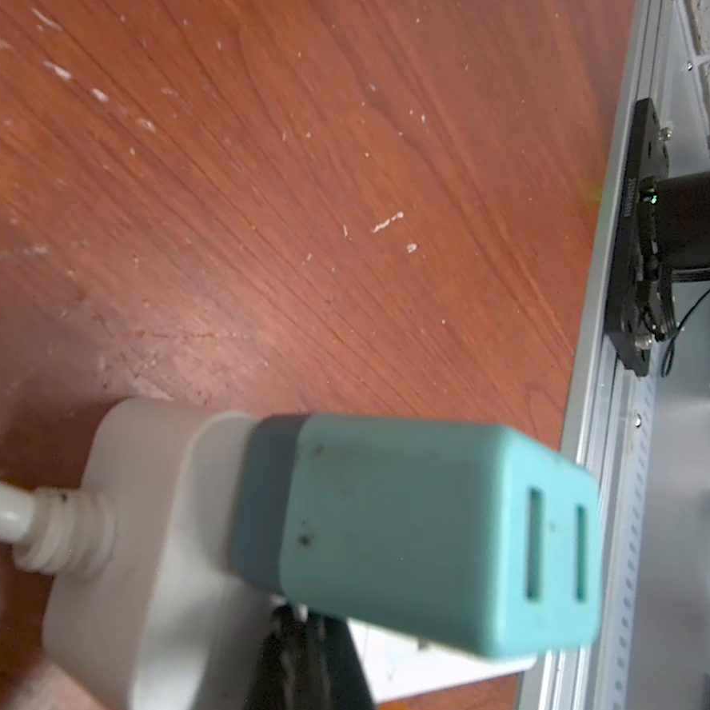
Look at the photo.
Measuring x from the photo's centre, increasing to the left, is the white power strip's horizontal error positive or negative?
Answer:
positive
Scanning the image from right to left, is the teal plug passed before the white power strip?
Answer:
yes
